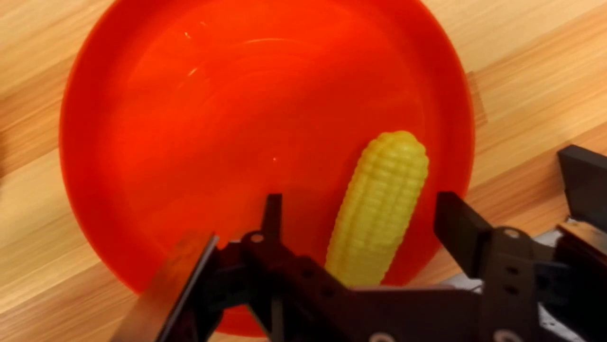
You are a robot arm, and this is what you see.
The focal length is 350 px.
What is the depth value of the surface at (545, 195)?
(A) 116 mm
(B) 67 mm
(C) 199 mm
(D) 39 mm
(C)
In terms of distance from the camera, does the surface at (133, 299) exceed the surface at (370, 59)?
(A) No
(B) Yes
(B)
How far are the surface at (540, 47) and the surface at (309, 241) from each other?
(A) 156 mm
(B) 277 mm
(A)
Is the surface at (540, 47) set back farther from the camera than the surface at (274, 324)?
(A) No
(B) Yes
(B)
I want to know how far the surface at (309, 241) is from the camera.
(A) 190 mm
(B) 46 mm
(C) 93 mm
(D) 23 mm
(A)
the camera and the surface at (145, 237) less than 400 mm apart?
(A) Yes
(B) No
(A)
